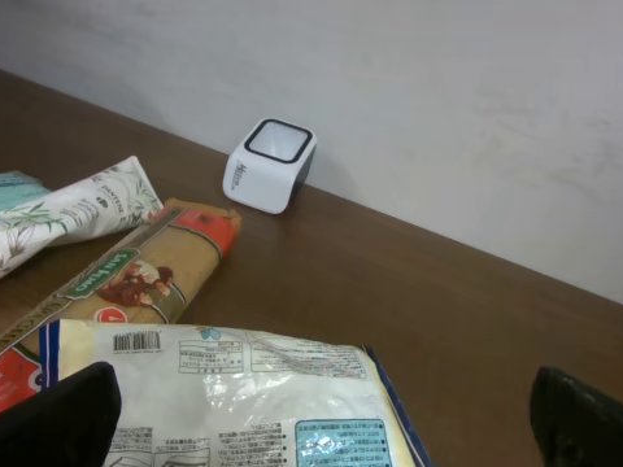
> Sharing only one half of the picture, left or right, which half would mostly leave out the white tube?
right
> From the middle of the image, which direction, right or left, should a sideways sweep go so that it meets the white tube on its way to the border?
left
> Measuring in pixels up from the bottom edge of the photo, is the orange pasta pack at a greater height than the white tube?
no
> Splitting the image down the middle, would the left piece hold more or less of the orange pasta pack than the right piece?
more
